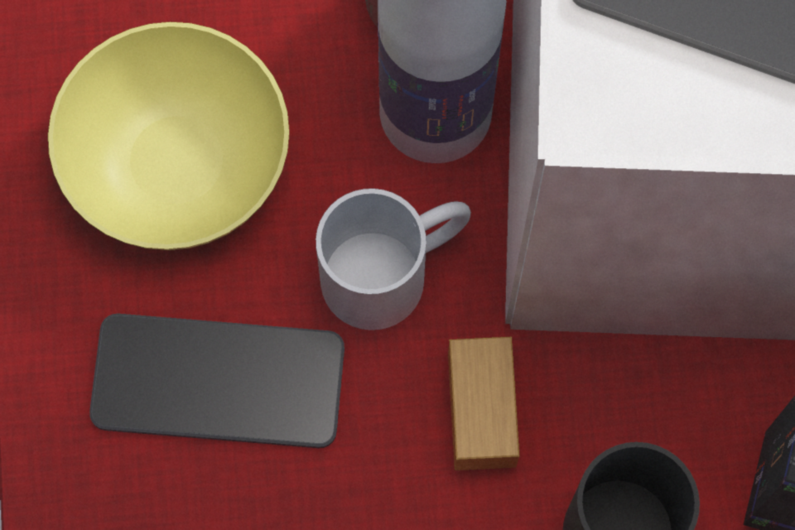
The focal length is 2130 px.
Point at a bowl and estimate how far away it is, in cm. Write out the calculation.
Location: (168, 136)
Edges: (61, 89), (276, 181)
Size in pixels = √((276 - 61)² + (181 - 89)²) = 234 px
Real size ≈ 15.4 cm
Depth = focal length × real size / size in pixels = 2130 × 15.4 / 234 = 140.2 cm
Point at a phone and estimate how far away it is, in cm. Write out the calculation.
Location: (217, 380)
Edges: (94, 370), (339, 390)
Size in pixels = √((339 - 94)² + (390 - 370)²) = 246 px
Real size ≈ 15.9 cm
Depth = focal length × real size / size in pixels = 2130 × 15.9 / 246 = 137.7 cm
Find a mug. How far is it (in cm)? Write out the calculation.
Location: (378, 254)
Edges: (325, 214), (423, 274)
Size in pixels = √((423 - 325)² + (274 - 214)²) = 115 px
Real size ≈ 7.2 cm
Depth = focal length × real size / size in pixels = 2130 × 7.2 / 115 = 133.4 cm
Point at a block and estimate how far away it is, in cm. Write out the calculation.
Location: (483, 403)
Edges: (479, 338), (487, 468)
Size in pixels = √((487 - 479)² + (468 - 338)²) = 130 px
Real size ≈ 8.3 cm
Depth = focal length × real size / size in pixels = 2130 × 8.3 / 130 = 136.0 cm
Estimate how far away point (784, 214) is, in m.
1.141
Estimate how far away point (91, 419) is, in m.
1.370
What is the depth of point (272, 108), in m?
1.397
